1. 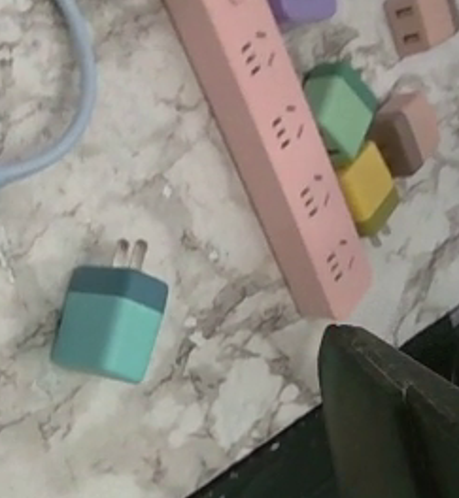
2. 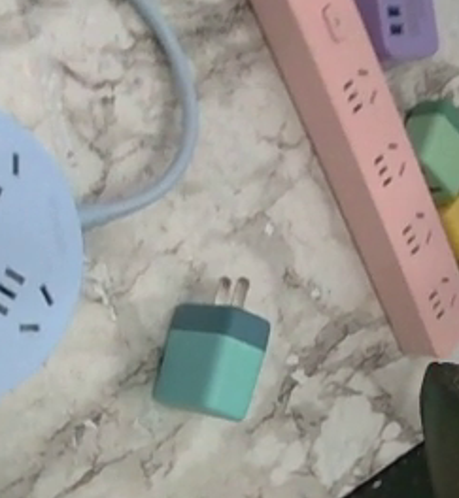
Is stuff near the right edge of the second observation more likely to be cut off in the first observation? no
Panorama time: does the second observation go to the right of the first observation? no
